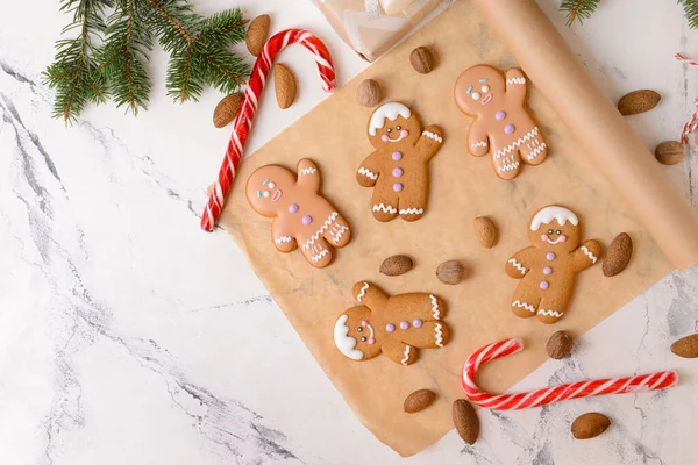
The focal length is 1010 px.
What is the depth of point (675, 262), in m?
0.601
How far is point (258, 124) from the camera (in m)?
0.636
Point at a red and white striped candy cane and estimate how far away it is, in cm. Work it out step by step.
Position in the image: (552, 391)
Edge pixels: (461, 379), (675, 384)
Span in the image = √((675 − 461)² + (384 − 379)²) = 214 px
Actual span ≈ 13.0 cm
Distance from the camera = focal length × actual span / span in the image = 1010 × 13.0 / 214 = 61.4 cm
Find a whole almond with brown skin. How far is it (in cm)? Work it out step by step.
Position in the image: (465, 421)
Edge pixels: (458, 399), (472, 443)
Span in the image = √((472 − 458)² + (443 − 399)²) = 46 px
Actual span ≈ 2.8 cm
Distance from the camera = focal length × actual span / span in the image = 1010 × 2.8 / 46 = 61.5 cm
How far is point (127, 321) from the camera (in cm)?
64.5
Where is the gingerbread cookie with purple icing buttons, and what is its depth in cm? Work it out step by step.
Position in the image: (398, 163)
Edge pixels: (392, 219), (401, 104)
Span in the image = √((401 − 392)² + (219 − 104)²) = 115 px
Actual span ≈ 7.1 cm
Distance from the camera = focal length × actual span / span in the image = 1010 × 7.1 / 115 = 62.4 cm
